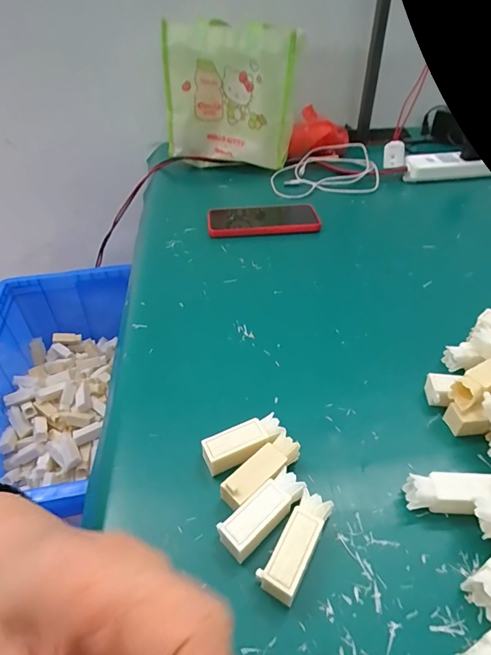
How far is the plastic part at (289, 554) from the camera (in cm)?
24.2
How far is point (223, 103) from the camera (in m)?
0.677
